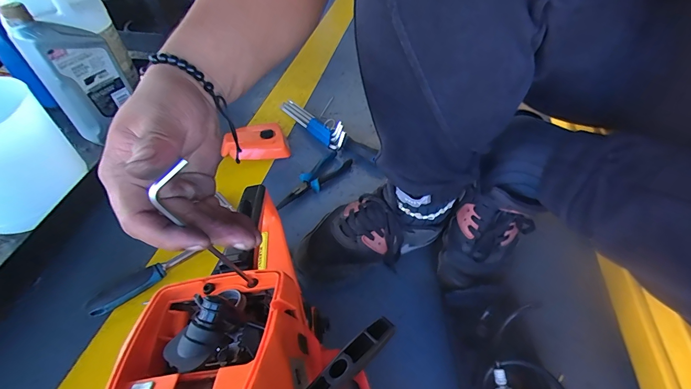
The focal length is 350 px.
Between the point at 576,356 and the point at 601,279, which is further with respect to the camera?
the point at 601,279

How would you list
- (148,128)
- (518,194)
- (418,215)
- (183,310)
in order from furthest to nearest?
(418,215)
(518,194)
(183,310)
(148,128)

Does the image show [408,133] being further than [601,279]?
No

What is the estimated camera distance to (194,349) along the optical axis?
232 millimetres

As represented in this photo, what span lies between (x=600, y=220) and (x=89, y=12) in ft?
2.538

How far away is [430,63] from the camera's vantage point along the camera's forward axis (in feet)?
0.781

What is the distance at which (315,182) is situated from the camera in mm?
628

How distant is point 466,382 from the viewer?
0.412m

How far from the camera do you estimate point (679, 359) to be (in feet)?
0.983

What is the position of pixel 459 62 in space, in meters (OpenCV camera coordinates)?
(0.076, -0.088, 0.230)

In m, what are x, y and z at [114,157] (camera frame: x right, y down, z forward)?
(-0.144, -0.023, 0.216)

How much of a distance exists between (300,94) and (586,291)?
0.703 metres

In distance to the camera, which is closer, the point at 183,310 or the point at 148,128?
the point at 148,128

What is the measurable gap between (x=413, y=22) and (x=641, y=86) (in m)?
0.214

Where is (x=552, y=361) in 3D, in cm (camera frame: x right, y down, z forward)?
(25.8, 20.8, 43.3)

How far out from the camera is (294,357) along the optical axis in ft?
0.805

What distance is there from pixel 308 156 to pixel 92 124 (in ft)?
1.210

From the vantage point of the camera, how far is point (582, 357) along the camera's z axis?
44.0cm

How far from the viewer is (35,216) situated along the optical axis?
1.589ft

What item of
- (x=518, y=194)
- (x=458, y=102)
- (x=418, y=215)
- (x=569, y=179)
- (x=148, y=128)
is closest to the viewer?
(x=148, y=128)

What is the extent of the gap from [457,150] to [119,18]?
956mm

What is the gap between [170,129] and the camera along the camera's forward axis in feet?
0.676

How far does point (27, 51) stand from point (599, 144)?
738 mm
